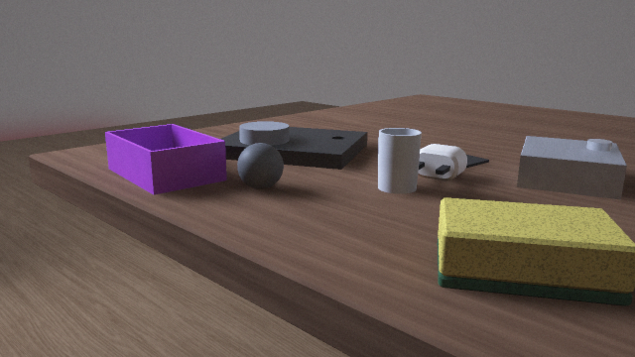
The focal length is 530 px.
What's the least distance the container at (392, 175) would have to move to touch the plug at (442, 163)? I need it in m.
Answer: 0.005 m
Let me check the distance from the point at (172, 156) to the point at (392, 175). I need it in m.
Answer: 0.168 m
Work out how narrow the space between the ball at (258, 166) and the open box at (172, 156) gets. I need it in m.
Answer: 0.019 m
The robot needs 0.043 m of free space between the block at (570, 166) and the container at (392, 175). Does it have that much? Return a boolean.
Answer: true
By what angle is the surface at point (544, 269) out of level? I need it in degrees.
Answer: 90°
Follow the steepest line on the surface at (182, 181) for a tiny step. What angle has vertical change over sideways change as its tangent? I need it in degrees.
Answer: 90°
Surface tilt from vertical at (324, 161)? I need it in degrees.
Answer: 0°
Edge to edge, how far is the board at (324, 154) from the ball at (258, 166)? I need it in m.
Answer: 0.057 m
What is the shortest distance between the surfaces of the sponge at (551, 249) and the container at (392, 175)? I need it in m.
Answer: 0.096 m
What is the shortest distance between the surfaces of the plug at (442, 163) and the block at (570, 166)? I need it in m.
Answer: 0.042 m
